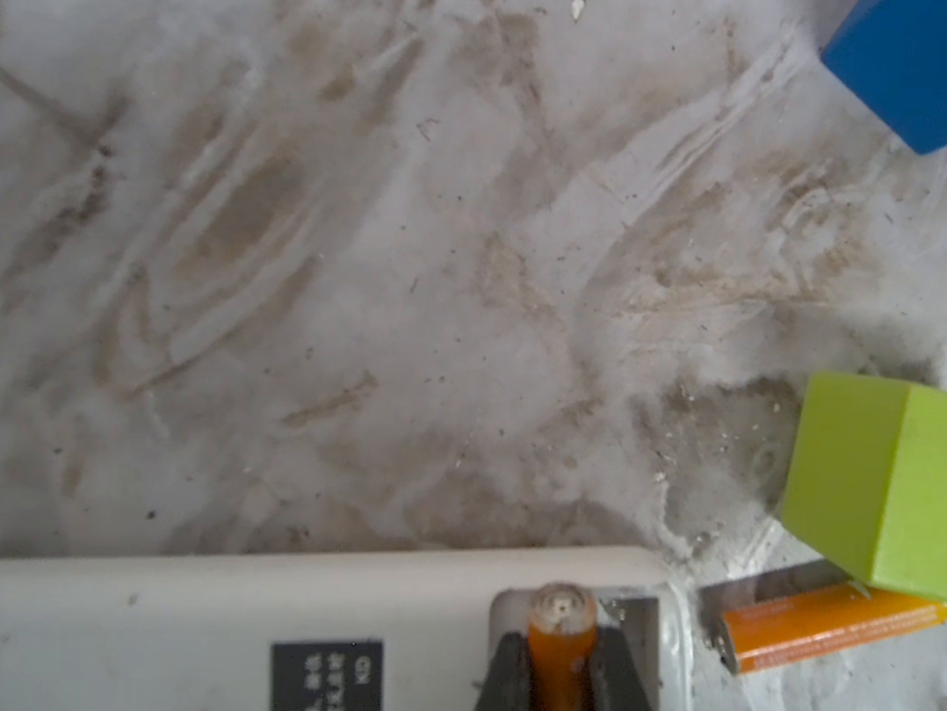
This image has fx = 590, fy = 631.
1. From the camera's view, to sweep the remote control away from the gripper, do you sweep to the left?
Yes
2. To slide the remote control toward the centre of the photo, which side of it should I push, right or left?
Left
